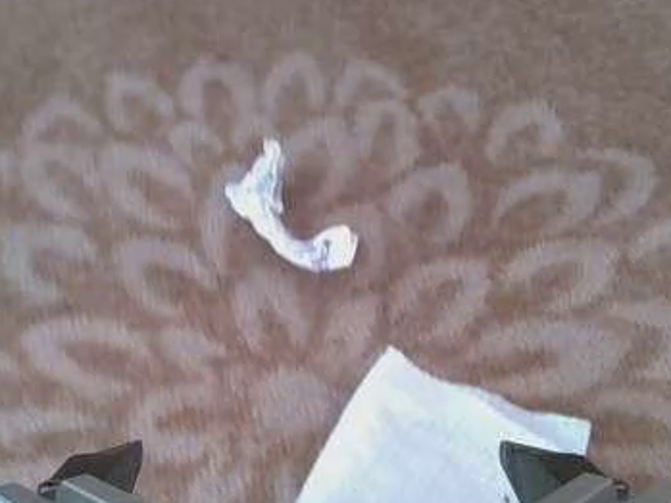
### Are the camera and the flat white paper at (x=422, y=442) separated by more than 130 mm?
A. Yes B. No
A. Yes

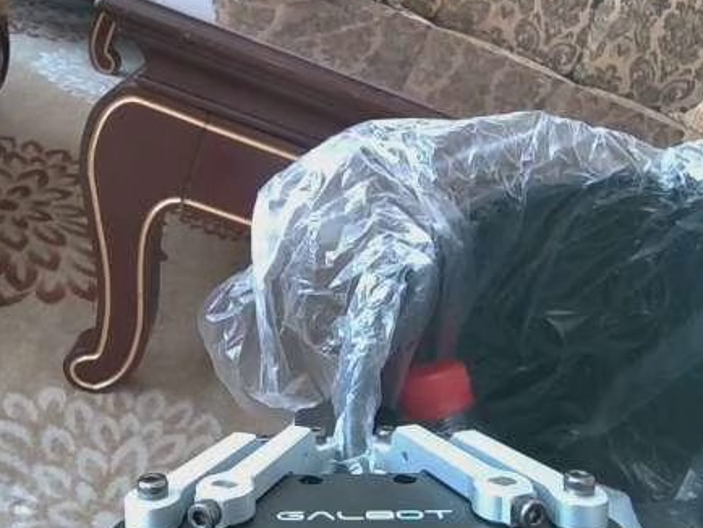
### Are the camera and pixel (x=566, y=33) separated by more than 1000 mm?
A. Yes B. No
A. Yes

